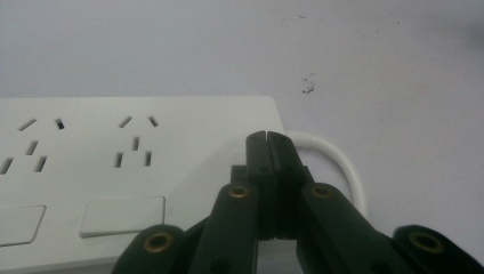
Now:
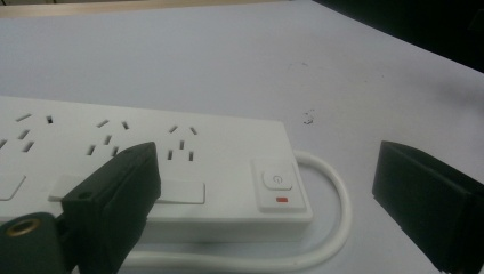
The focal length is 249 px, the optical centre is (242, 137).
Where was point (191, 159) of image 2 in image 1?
[148, 163]
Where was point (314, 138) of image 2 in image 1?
[316, 111]
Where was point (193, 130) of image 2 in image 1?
[153, 121]
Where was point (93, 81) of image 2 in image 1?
[36, 65]
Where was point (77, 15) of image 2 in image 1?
out of view
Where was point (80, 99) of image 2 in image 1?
[18, 91]
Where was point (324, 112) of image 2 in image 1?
[328, 75]
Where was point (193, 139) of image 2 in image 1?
[152, 134]
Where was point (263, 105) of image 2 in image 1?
[251, 74]
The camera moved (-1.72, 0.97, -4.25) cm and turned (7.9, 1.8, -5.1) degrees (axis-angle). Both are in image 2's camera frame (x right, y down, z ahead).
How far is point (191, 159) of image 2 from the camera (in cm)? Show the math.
Same point in image 1: (148, 163)
Lens distortion: small
Without the rotation = (148, 163) rotated by (-7.9, -1.8, 5.1) degrees = (133, 190)
Disparity in x = 133 − 191 = -58 px
Pixels from centre = 133 − 242 = -109 px
Depth = (focal length × move right − pixels from centre × move ahead) / disparity = (249 × (-1.72) − (-109) × (-4.25)) / (-58) = (-428.28 − 463.25) / (-58) = -891.53 / (-58) = 15.4 cm
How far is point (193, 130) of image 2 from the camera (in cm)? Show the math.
Same point in image 1: (153, 121)
Lens distortion: small
Without the rotation = (153, 121) rotated by (-7.9, -1.8, 5.1) degrees = (144, 147)
Disparity in x = 144 − 193 = -49 px
Pixels from centre = 144 − 242 = -98 px
Depth = (focal length × move right − pixels from centre × move ahead) / disparity = (249 × (-1.72) − (-98) × (-4.25)) / (-49) = (-428.28 − 416.5) / (-49) = -844.78 / (-49) = 17.2 cm
